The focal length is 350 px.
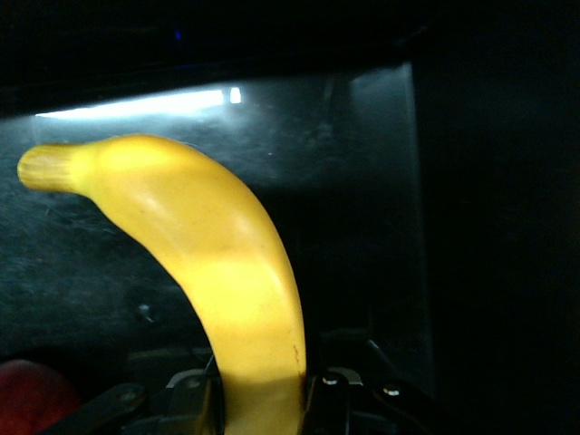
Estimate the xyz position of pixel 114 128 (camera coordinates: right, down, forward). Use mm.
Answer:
(-80, -42, 156)

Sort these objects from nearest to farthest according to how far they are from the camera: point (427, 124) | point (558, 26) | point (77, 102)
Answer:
point (558, 26), point (77, 102), point (427, 124)

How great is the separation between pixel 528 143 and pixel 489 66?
0.034m

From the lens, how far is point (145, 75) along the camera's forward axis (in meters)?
0.155

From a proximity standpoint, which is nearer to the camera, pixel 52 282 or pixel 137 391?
pixel 137 391

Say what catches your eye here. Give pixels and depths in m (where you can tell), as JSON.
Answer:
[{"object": "apple", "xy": [26, 395], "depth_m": 0.137}, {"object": "banana", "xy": [227, 273], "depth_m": 0.119}, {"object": "glossy box floor", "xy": [362, 181]}]

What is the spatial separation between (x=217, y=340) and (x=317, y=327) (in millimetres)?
84

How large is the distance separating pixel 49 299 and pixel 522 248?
0.207m

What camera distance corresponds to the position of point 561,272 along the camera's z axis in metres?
0.120

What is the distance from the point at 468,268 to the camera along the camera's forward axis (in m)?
0.166

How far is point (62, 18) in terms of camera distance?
0.363 ft

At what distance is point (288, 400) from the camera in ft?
0.411

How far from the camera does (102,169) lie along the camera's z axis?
0.115 metres

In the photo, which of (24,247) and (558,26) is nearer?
(558,26)

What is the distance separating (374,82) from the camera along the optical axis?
17.4 cm

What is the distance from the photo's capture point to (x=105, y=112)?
154 millimetres

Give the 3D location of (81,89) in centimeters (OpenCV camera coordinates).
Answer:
(-9.2, -5.7, 15.0)

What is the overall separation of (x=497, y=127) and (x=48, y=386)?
0.211 m
